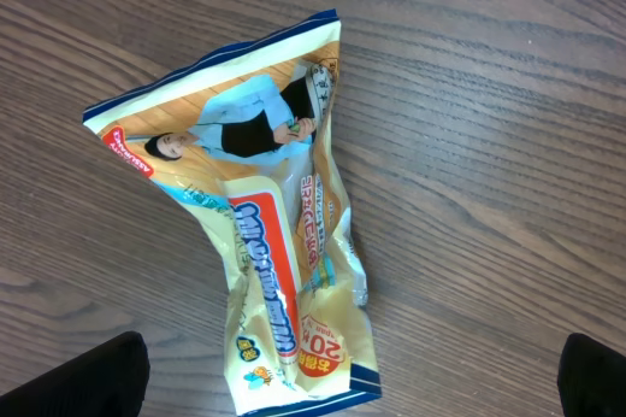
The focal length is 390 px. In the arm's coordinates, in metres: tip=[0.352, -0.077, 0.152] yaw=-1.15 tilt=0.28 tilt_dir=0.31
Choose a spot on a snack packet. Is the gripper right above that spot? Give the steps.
Snack packet: at (219, 130)
Spot straight below the gripper: (339, 231)
Offset right in the picture ≈ -0.055 m
Offset up in the picture ≈ 0.056 m
Picture right, in the arm's axes = (cos(yaw), sin(yaw)) = (cos(-1.15), sin(-1.15)) = (0.408, -0.913)
Picture up, in the arm's axes = (-sin(yaw), cos(yaw)) = (0.913, 0.408)
Move = offset right × picture right + offset up × picture up = -0.055 × (0.408, -0.913) + 0.056 × (0.913, 0.408) = (0.029, 0.073) m
New position = tip + move = (0.352, -0.077) + (0.029, 0.073) = (0.381, -0.004) m
Length of the move = √(0.029² + 0.073²) = 0.079 m
Lined up (within 0.02 m)? 0.079 ≥ 0.02, so no
